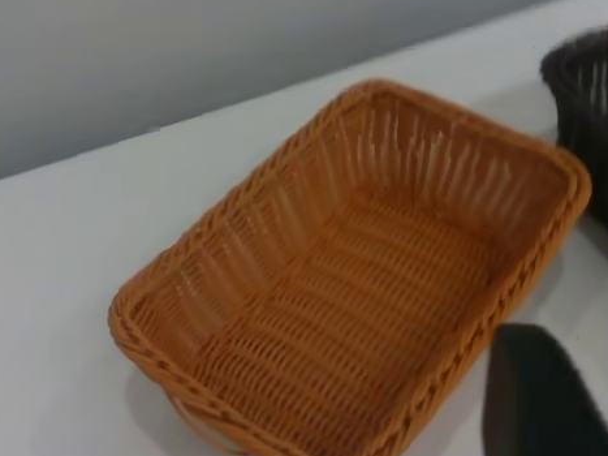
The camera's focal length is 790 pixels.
Q: Where along the depth axis is the brown basket at (350, 287), counting from the camera? Answer "unknown" if you can't see it.
A: 607 millimeters
Q: What is the depth value of point (345, 282)?
A: 612 millimeters
Q: Let me know the depth of point (331, 29).
A: 884 millimeters
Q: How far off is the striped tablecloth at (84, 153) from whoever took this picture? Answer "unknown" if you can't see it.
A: unknown
